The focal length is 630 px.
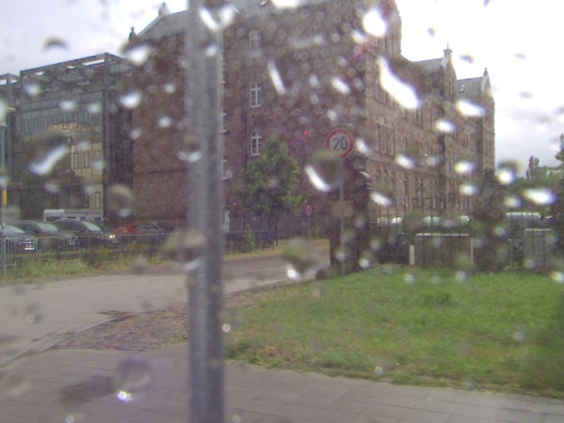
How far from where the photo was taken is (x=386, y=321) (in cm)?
838

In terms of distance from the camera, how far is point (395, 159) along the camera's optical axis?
5354 centimetres

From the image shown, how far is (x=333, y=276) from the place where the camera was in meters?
13.1

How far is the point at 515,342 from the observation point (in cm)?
699

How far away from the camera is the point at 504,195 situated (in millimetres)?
13864

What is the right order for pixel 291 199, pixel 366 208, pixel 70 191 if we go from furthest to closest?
pixel 70 191 > pixel 291 199 > pixel 366 208

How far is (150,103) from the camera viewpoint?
186ft

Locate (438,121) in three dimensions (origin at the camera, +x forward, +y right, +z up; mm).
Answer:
(69501, 16598, 9254)

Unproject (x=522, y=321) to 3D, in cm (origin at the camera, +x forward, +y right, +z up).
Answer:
(790, 289, -128)

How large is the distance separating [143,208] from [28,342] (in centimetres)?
5009

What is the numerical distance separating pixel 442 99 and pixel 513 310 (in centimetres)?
6372

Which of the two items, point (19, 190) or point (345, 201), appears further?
point (19, 190)

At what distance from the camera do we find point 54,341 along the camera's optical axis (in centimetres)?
790

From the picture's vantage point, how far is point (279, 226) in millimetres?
50420

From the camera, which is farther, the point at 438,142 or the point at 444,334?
the point at 438,142

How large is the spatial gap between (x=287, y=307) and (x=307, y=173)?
39.6 m

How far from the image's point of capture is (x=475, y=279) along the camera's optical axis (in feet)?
40.8

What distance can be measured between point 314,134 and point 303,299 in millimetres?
39178

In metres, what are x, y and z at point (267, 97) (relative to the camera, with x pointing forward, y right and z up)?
(51.14, -1.22, 8.81)

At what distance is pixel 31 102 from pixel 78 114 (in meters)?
6.74

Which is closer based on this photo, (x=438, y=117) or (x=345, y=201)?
(x=345, y=201)

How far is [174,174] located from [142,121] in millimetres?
6027

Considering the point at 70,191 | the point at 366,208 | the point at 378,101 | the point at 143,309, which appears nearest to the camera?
the point at 143,309
